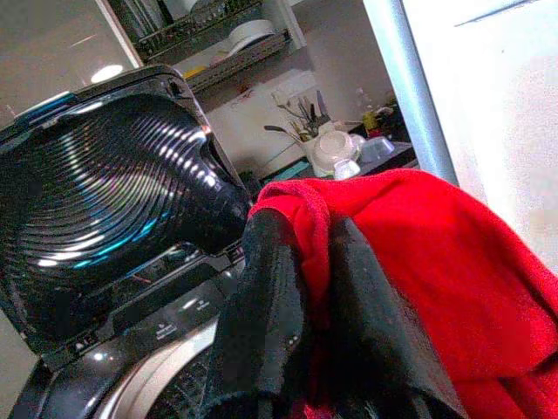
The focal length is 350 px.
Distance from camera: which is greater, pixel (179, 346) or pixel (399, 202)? Pixel (179, 346)
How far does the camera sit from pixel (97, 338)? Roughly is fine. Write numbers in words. Sixty-eight centimetres
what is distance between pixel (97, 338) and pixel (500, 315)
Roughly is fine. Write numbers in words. Seventy-five centimetres
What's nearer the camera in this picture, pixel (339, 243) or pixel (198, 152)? Pixel (339, 243)
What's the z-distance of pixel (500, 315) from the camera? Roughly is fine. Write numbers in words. Nine centimetres
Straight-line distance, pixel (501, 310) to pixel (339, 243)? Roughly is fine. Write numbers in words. Five centimetres
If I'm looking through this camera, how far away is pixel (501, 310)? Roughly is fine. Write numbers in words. Nine centimetres
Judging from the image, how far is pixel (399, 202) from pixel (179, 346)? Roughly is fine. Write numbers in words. Seventy-two centimetres
